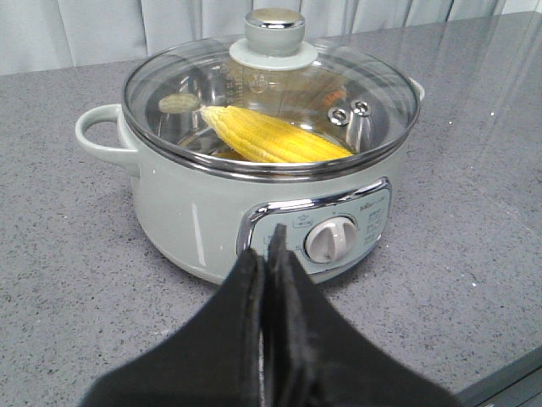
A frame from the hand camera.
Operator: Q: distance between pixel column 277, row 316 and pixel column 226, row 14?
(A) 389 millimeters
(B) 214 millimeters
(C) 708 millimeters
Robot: (C)
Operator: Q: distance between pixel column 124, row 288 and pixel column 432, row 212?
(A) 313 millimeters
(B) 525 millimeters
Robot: (A)
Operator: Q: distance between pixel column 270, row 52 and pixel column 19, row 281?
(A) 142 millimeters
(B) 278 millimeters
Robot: (B)
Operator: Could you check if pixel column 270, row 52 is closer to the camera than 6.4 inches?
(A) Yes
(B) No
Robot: (B)
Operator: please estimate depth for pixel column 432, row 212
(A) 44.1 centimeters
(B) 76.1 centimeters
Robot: (A)
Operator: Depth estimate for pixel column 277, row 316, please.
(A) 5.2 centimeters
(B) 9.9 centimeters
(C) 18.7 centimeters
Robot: (B)
